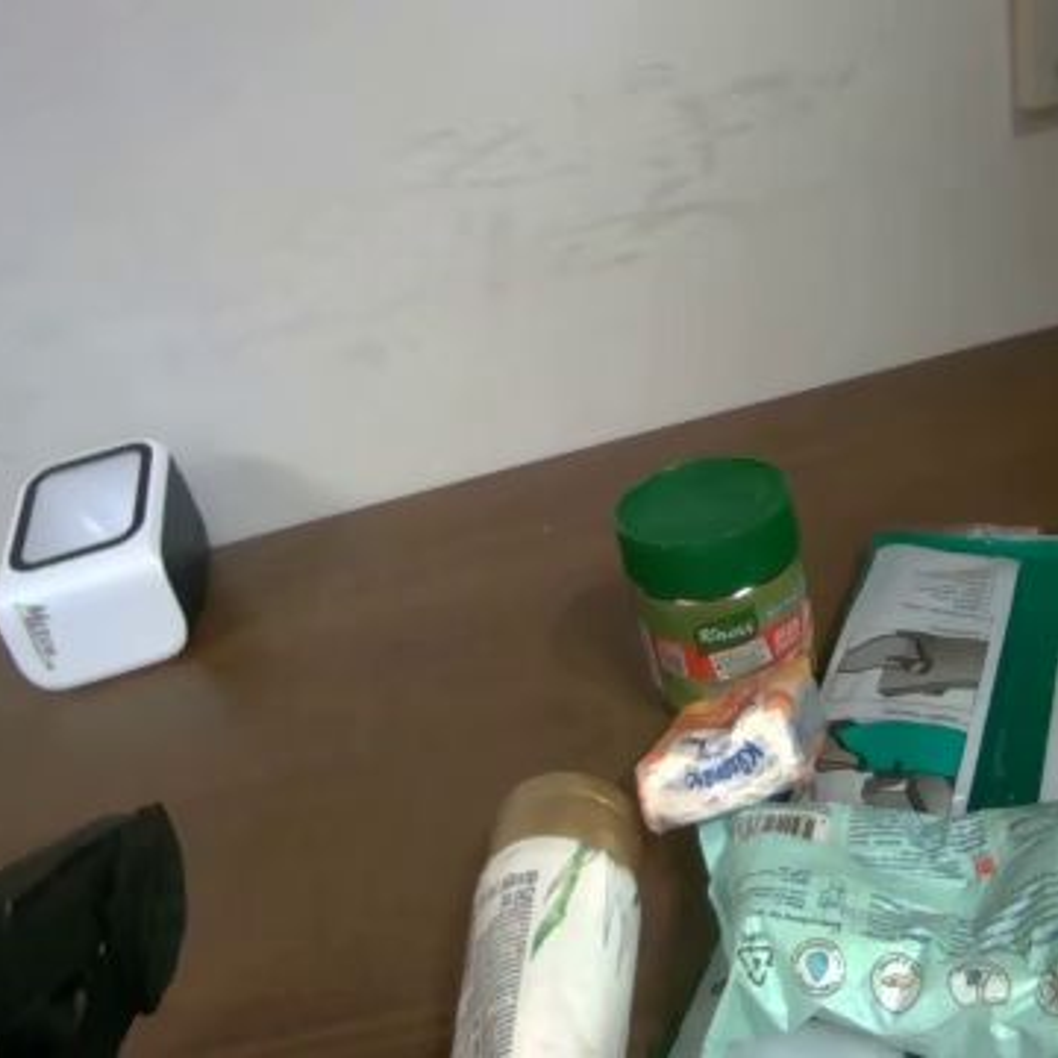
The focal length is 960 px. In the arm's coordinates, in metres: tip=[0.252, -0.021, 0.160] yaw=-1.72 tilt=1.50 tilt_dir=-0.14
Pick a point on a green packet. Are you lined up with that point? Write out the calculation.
Green packet: at (921, 927)
Going straight down, the gripper lands: below the picture
Error right in the picture ≈ 0.040 m
Error up in the picture ≈ 0.089 m
Picture right, in the arm's axes = (cos(yaw), sin(yaw)) = (cos(-1.72), sin(-1.72)) = (-0.149, -0.989)
Picture up, in the arm's axes = (-sin(yaw), cos(yaw)) = (0.989, -0.149)
Move = error right · picture right + error up · picture up = 0.040 · (-0.149, -0.989) + 0.089 · (0.989, -0.149) = (0.082, -0.053) m
Target = tip + move = (0.252, -0.021) + (0.082, -0.053) = (0.334, -0.074) m
Distance to move = √(0.082² + (-0.053)²) = 0.098 m
Lined up (within 0.02 m)? 0.098 ≥ 0.02, so no
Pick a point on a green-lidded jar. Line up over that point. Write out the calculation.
Green-lidded jar: at (706, 518)
Going straight down, the gripper lands: below the picture
Error right in the picture ≈ 0.007 m
Error up in the picture ≈ 0.233 m
Picture right, in the arm's axes = (cos(yaw), sin(yaw)) = (cos(-1.72), sin(-1.72)) = (-0.149, -0.989)
Picture up, in the arm's axes = (-sin(yaw), cos(yaw)) = (0.989, -0.149)
Move = error right · picture right + error up · picture up = 0.007 · (-0.149, -0.989) + 0.233 · (0.989, -0.149) = (0.229, -0.042) m
Target = tip + move = (0.252, -0.021) + (0.229, -0.042) = (0.481, -0.063) m
Distance to move = √(0.229² + (-0.042)²) = 0.233 m
Lined up before moving (within 0.02 m)? 0.233 ≥ 0.02, so no
